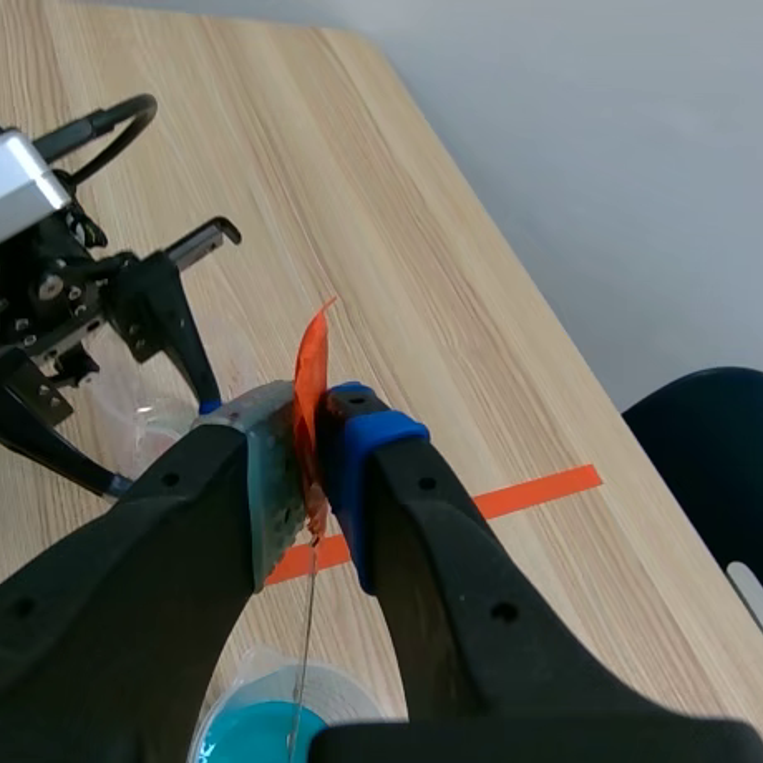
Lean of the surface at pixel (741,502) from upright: 17°
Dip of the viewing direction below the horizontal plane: 50°
